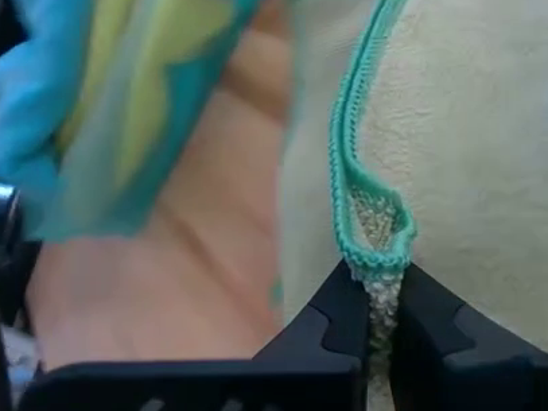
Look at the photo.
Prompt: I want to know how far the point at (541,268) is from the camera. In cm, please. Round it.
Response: I'd say 12 cm.

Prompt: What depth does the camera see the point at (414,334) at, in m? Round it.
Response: It's about 0.07 m away.

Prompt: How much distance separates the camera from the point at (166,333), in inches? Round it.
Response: I'd estimate 12 in.

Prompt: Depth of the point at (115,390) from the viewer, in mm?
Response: Around 38 mm.

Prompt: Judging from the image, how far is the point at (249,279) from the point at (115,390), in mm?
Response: Just about 207 mm.

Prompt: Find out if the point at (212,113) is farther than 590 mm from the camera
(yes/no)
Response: No

